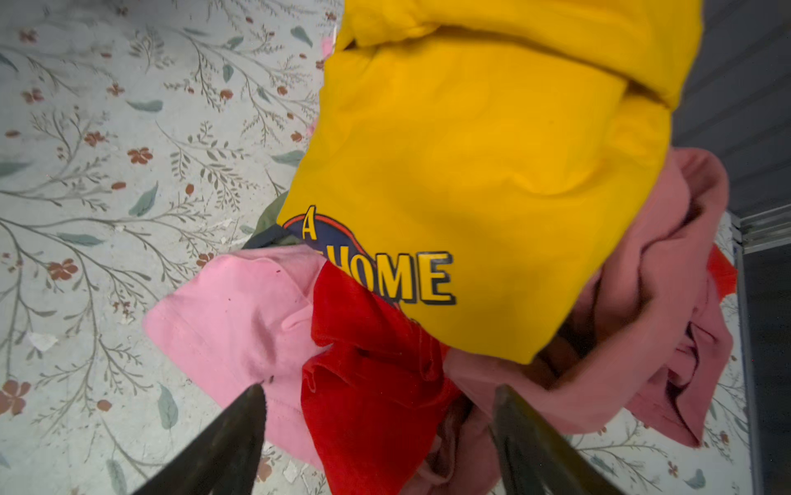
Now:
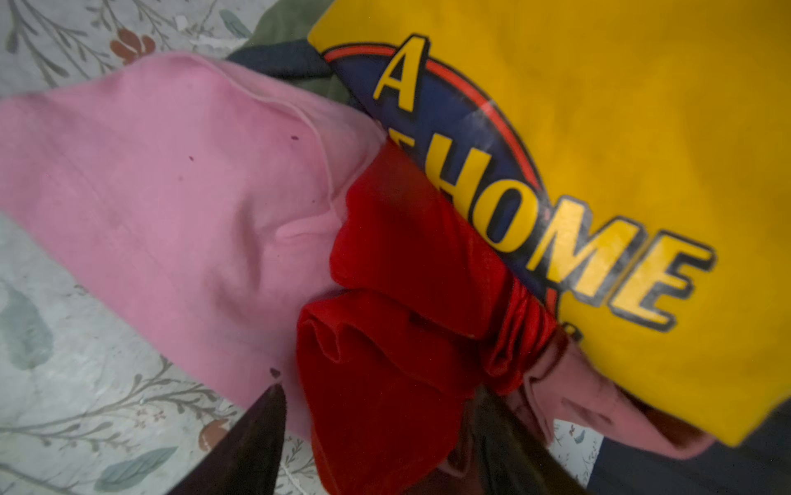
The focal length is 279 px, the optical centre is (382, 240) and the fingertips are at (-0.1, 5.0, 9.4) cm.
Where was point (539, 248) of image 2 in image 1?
[380, 283]
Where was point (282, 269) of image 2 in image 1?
[289, 348]
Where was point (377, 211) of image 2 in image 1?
[325, 294]
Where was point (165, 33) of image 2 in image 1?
[217, 247]
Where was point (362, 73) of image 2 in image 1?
[297, 229]
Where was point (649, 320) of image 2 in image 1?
[442, 300]
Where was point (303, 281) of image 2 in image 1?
[303, 353]
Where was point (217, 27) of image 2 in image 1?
[239, 234]
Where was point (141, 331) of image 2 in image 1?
[216, 399]
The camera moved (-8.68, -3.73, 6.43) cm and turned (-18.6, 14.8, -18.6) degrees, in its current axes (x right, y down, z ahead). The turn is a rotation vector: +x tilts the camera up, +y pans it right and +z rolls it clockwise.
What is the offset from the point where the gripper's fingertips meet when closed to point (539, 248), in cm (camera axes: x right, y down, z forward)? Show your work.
Same point in image 1: (380, 283)
Lens distortion: small
Corrected for the turn = (380, 283) rotated by (18.6, -14.8, 18.6) degrees = (307, 177)
Disparity in x = 307 - 539 = -232 px
Pixels from centre = 307 - 382 = -75 px
Depth = (focal length × move right - pixels from centre × move ahead) / disparity = (279 × (-8.68) - (-75) × 6.43) / (-232) = (-2421.72 - (-482.25)) / (-232) = -1939.47 / (-232) = 8.4 cm
Right of the camera = (x - centre x) × depth / focal length = (539 - 382) × 8.4 / 279 = 4.7 cm
Down from the camera = (y - centre y) × depth / focal length = (248 - 240) × 8.4 / 279 = 0.2 cm
Offset = (right, down, depth) - fingertips = (4.7, 0.2, 8.4) - (-0.1, 5.0, 9.4) = (4.8, -4.8, -1.0) cm
If I closed now, would that point be between the fingertips? no
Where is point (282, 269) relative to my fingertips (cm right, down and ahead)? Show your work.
Same point in image 1: (289, 348)
Lens distortion: small
Corrected for the turn = (289, 348) rotated by (18.6, -14.8, 18.6) degrees = (189, 212)
Disparity in x = 189 - 282 = -93 px
Pixels from centre = 189 - 382 = -193 px
Depth = (focal length × move right - pixels from centre × move ahead) / disparity = (279 × (-8.68) - (-193) × 6.43) / (-93) = (-2421.72 - (-1240.99)) / (-93) = -1180.73 / (-93) = 12.7 cm
Right of the camera = (x - centre x) × depth / focal length = (282 - 382) × 12.7 / 279 = -4.6 cm
Down from the camera = (y - centre y) × depth / focal length = (269 - 240) × 12.7 / 279 = 1.3 cm
Offset = (right, down, depth) - fingertips = (-4.6, 1.3, 12.7) - (-0.1, 5.0, 9.4) = (-4.5, -3.7, 3.3) cm
If I closed now, would that point be between the fingertips? no
